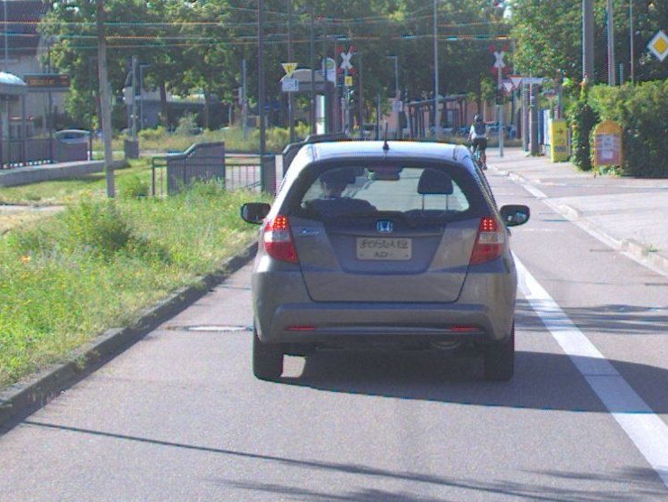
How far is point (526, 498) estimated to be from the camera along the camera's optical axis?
1350cm

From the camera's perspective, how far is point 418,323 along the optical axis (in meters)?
18.5

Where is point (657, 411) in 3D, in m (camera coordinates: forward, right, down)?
(17.73, 1.86, 0.91)

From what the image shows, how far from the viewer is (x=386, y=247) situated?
1857 centimetres

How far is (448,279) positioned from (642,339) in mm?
5428

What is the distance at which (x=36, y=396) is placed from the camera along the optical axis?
1760 cm

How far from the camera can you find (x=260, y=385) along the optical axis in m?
19.3

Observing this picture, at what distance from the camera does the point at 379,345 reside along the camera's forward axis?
1857cm

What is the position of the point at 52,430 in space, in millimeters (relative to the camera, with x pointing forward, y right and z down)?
(16493, -1487, 939)

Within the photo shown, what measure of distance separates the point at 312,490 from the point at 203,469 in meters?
0.89

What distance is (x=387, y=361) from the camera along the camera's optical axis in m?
18.9

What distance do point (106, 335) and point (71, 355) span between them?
2386mm

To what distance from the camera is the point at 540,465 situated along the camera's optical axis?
14866mm

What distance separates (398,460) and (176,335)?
8986mm

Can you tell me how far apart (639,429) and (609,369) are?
13.0 feet

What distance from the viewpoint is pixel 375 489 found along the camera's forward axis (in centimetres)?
1387

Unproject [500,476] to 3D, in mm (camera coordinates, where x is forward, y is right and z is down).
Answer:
(14446, 781, 1046)
